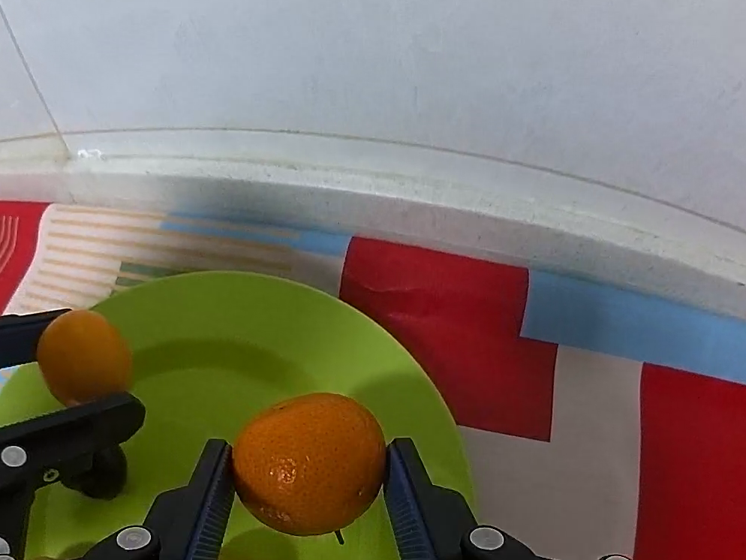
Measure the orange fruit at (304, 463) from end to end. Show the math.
True span ≈ 3.7 cm
Endpoints: (233, 463), (384, 463)
Span in the image = 384 − 233 = 151 px
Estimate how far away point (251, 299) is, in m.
0.201
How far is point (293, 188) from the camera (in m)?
0.210
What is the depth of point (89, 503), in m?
0.170
